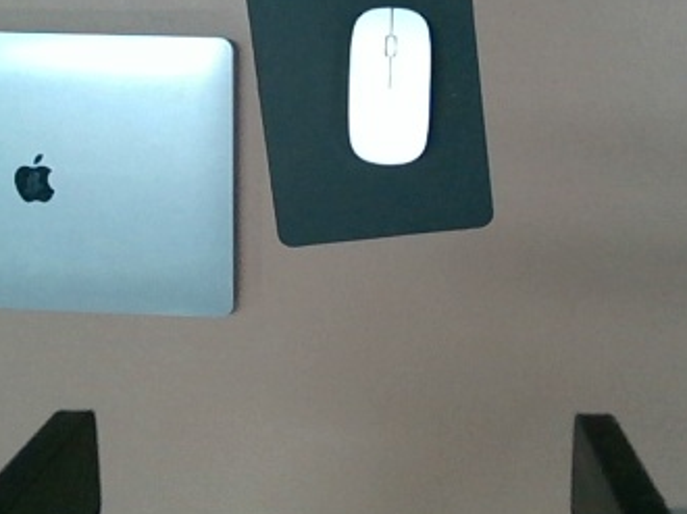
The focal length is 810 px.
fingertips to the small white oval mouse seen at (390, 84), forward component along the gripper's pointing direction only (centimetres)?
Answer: 42.1 cm.
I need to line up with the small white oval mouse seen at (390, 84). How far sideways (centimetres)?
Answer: 1.3 cm right.
